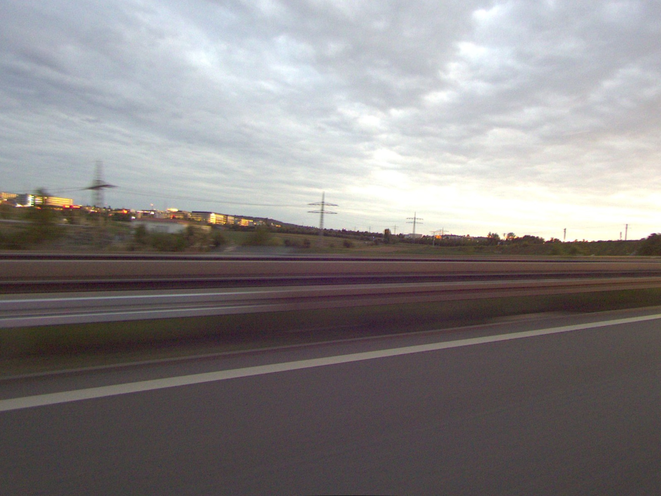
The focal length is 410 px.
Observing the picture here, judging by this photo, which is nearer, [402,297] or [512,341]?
[512,341]

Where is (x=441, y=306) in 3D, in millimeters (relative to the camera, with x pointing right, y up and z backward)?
(2654, -1352, -9554)

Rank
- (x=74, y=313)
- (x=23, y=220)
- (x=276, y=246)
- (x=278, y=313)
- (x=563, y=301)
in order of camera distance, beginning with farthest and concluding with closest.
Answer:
(x=23, y=220) → (x=276, y=246) → (x=563, y=301) → (x=278, y=313) → (x=74, y=313)

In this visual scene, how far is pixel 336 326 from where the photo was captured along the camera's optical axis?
706cm

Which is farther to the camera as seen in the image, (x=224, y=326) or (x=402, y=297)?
(x=402, y=297)

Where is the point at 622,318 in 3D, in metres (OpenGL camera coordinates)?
(6.65, -1.54, -8.86)

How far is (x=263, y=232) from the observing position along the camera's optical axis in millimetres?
47346

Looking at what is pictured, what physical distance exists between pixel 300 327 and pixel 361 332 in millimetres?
1167

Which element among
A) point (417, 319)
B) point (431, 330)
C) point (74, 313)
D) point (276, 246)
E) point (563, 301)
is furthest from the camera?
point (276, 246)

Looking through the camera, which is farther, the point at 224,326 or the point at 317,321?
the point at 317,321

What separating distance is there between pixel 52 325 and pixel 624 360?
7468 millimetres

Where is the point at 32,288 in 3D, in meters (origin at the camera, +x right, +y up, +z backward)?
(-5.05, -0.66, -7.22)

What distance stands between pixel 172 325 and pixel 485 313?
20.4 ft

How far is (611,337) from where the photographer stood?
6927 millimetres

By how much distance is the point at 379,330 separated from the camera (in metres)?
6.95

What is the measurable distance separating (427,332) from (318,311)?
2.03 m

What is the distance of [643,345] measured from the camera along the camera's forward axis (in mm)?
6355

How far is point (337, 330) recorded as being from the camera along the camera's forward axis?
684cm

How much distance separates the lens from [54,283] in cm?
759

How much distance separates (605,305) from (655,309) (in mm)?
1312

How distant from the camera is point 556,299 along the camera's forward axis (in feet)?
34.8

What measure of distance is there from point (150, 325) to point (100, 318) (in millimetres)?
1842

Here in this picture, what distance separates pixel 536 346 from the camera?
6.31 metres
